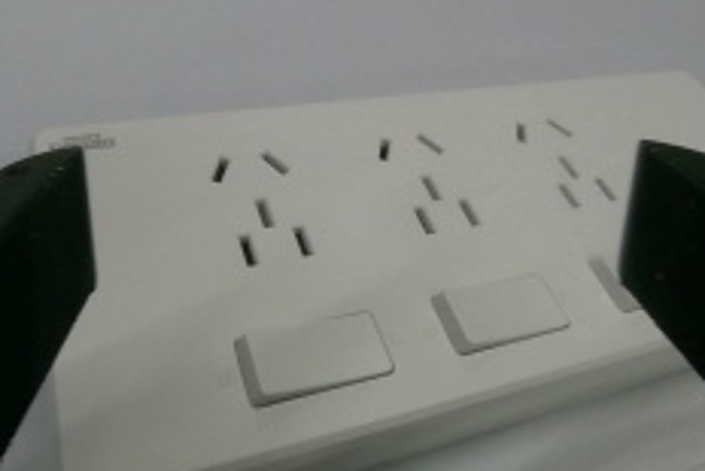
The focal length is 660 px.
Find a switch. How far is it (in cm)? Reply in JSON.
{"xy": [305, 360], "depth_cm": 12.7}
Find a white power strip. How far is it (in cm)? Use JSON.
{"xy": [363, 302], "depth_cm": 13.9}
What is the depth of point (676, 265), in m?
0.090
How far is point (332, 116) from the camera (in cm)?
17.7
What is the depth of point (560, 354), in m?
0.139
